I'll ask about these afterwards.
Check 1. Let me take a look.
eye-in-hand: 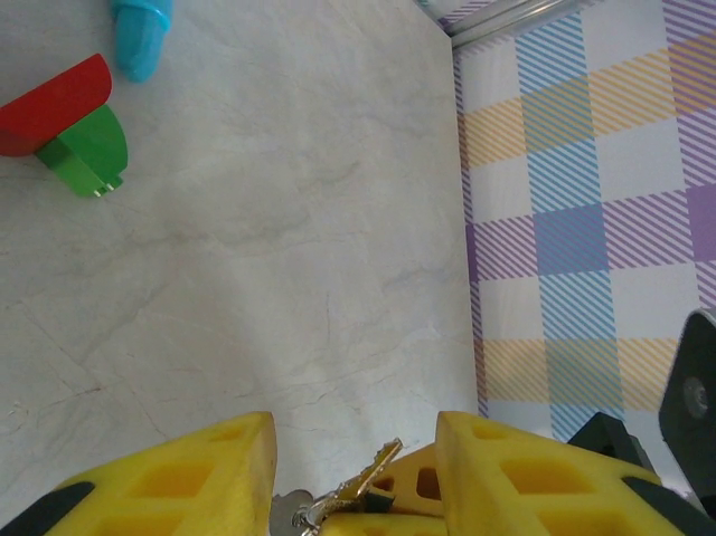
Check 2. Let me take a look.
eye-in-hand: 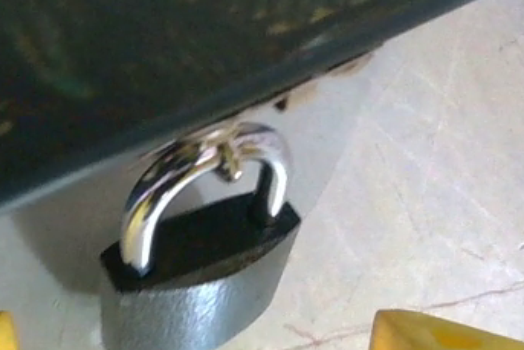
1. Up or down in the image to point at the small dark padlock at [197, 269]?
up
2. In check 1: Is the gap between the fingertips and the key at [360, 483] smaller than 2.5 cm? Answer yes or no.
No
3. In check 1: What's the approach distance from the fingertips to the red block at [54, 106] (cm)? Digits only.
14.3
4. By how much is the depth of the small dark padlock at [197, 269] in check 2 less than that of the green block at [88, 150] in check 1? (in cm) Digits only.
12.0
